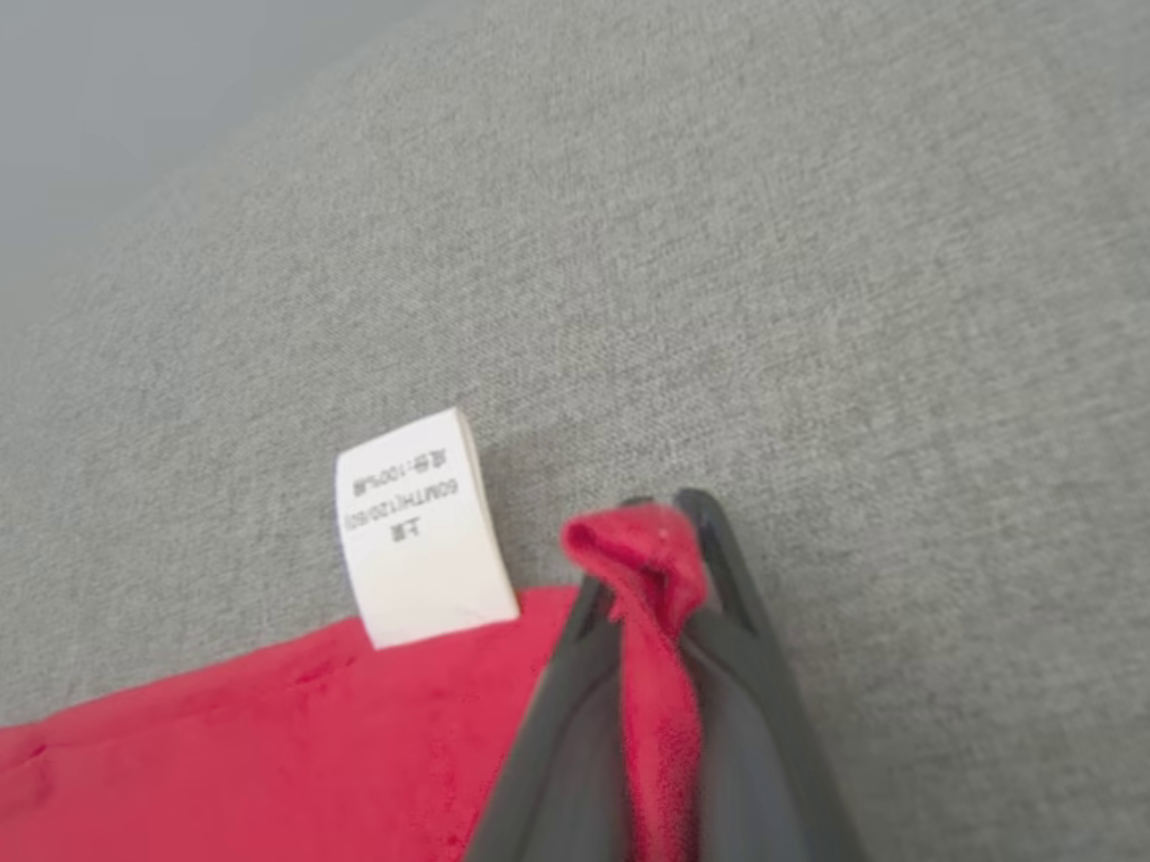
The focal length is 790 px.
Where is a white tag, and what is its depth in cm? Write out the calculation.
Pixel: (420, 527)
Edge pixels: (390, 432), (444, 633)
Span in pixels = √((444 − 390)² + (633 − 432)²) = 208 px
Actual span ≈ 3.0 cm
Depth = focal length × actual span / span in pixels = 790 × 3.0 / 208 = 11.4 cm
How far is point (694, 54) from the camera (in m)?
0.16
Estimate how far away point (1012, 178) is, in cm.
11.0
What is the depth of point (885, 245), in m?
0.12
